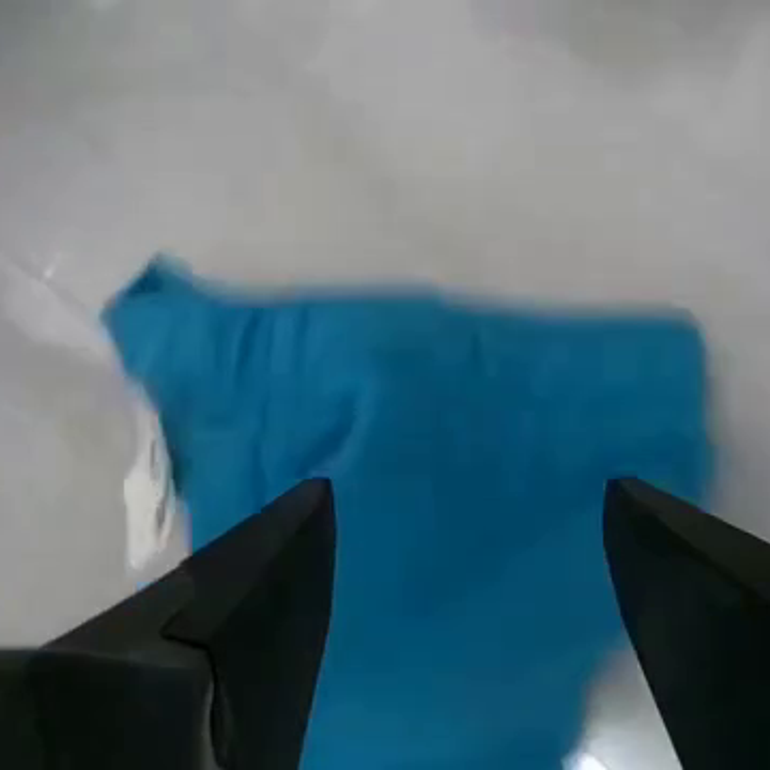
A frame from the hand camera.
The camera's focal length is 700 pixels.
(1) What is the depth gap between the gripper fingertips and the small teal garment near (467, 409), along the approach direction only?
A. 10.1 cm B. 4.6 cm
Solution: A.
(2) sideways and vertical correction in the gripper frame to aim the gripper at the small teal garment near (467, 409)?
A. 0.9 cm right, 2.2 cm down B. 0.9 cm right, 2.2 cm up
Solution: A.
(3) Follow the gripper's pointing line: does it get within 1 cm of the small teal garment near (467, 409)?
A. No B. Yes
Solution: A.
